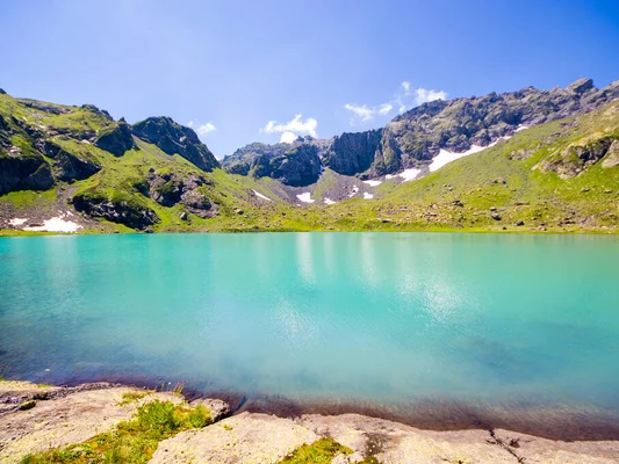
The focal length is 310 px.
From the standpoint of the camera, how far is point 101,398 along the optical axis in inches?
668

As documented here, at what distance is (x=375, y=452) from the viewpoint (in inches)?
499

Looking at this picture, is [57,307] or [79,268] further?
[79,268]

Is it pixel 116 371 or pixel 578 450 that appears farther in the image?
pixel 116 371

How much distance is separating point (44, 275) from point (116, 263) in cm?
1598

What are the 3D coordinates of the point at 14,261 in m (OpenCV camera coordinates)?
(-69.35, 7.16, 71.65)

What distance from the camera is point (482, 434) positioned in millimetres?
15216

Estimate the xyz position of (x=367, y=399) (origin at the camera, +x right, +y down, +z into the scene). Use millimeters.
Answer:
(3489, 10172, 18662)

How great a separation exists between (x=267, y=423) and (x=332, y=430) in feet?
10.3

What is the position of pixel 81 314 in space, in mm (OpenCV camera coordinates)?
(-25310, 9321, 33971)

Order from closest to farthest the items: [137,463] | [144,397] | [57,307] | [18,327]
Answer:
[137,463] < [144,397] < [18,327] < [57,307]

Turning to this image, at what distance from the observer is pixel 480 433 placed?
1534 cm

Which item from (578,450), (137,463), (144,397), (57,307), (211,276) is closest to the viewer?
(137,463)

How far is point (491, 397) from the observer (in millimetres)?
18813

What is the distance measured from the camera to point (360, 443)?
13.3 meters

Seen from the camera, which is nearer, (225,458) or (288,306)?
(225,458)

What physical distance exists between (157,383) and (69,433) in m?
7.72

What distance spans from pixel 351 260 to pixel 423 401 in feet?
192

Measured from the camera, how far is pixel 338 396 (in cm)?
1901

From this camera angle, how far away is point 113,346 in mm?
25902

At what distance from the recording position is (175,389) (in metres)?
19.2

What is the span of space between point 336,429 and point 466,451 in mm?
5617

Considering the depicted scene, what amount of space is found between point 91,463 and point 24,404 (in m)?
8.44
